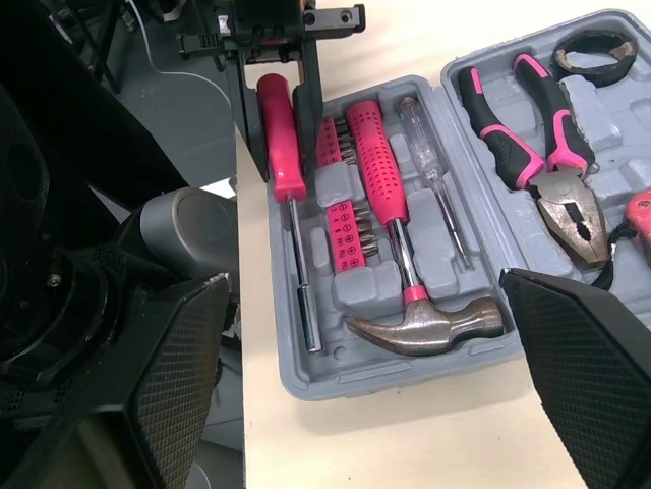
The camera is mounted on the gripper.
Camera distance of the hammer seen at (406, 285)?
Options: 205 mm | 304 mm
205 mm
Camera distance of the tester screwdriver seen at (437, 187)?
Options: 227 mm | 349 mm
227 mm
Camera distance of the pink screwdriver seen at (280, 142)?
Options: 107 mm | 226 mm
226 mm
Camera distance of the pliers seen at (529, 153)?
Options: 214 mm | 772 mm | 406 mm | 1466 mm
214 mm
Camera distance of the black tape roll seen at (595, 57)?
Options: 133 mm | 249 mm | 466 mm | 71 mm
249 mm
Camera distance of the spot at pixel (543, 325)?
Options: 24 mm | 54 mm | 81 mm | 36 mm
81 mm
